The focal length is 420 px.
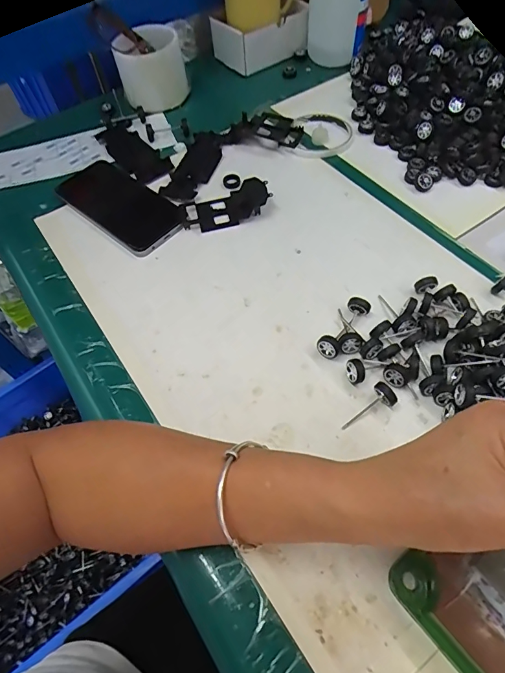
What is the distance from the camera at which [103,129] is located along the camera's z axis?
55.2 cm

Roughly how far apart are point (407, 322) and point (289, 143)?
0.923ft

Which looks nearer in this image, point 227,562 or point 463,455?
point 463,455

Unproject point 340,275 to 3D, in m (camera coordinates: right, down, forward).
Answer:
(0.086, -0.059, 0.407)

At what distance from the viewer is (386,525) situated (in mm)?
198

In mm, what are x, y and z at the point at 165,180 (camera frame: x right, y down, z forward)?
(-103, -184, 496)

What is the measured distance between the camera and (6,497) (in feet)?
0.81

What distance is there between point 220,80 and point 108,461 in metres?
0.57

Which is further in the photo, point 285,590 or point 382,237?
point 382,237

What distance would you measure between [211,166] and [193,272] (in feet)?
0.54

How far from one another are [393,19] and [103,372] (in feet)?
2.37

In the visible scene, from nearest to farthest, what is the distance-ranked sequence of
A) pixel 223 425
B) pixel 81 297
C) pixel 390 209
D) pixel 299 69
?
pixel 223 425 → pixel 81 297 → pixel 390 209 → pixel 299 69

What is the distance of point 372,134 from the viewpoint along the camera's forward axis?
0.52m

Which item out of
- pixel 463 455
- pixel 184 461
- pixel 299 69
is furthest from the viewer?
pixel 299 69

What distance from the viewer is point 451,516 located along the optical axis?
0.18 meters

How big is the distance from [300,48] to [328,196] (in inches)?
13.02

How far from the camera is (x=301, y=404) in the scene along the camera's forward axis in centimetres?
33.7

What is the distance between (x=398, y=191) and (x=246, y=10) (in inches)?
16.09

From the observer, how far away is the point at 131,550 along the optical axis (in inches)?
10.39

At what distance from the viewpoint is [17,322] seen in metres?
0.82

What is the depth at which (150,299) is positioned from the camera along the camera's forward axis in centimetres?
39.8

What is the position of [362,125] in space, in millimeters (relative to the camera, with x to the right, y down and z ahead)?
(138, -265, 527)

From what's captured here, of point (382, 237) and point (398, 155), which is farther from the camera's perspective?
point (398, 155)
